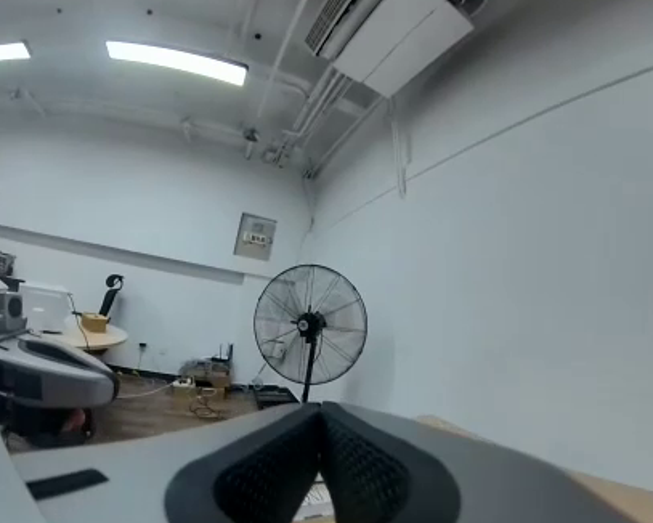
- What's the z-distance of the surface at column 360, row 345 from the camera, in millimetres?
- about 1326 millimetres
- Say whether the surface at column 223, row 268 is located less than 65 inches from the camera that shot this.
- no
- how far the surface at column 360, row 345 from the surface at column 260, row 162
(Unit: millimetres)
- about 2688 millimetres
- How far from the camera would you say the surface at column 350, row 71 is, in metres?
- about 1.534 metres
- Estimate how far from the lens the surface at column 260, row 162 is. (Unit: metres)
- about 3.037 metres
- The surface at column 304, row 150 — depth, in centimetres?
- about 290.1 centimetres
